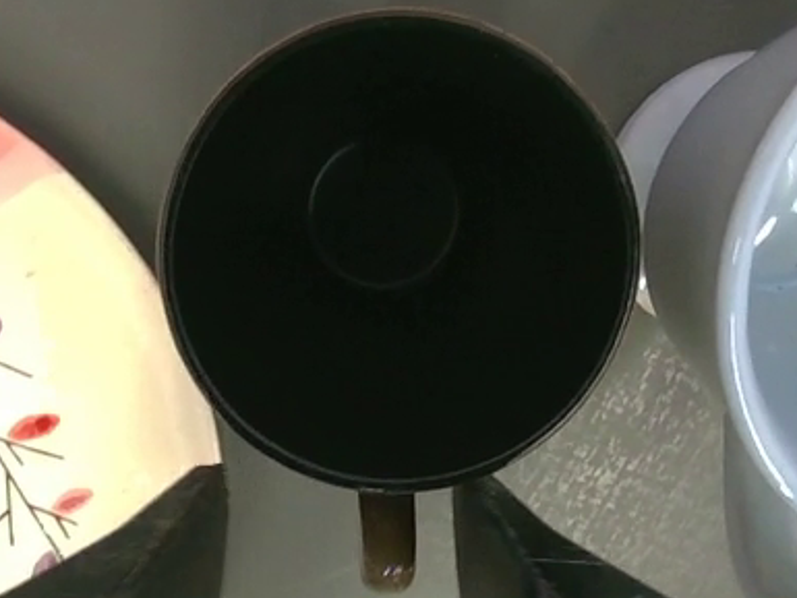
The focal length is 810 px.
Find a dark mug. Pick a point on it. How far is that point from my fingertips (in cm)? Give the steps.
Where the fingertips would meet: pixel (336, 486), depth ≈ 14.9 cm
Dark mug: pixel (400, 226), depth ≈ 18.0 cm
Ahead = object depth - fingertip depth = 18.0 - 14.9 = 3.1 cm
Right of the fingertips ≈ 1.4 cm
Down from the fingertips ≈ -5.4 cm
Total distance = sqrt(ahead^2 + right^2 + down^2) = sqrt(3.1^2 + 1.4^2 + (-5.4)^2) = 6.4 cm
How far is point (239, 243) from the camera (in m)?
0.134
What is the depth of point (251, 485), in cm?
21.7
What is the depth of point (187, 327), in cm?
11.4
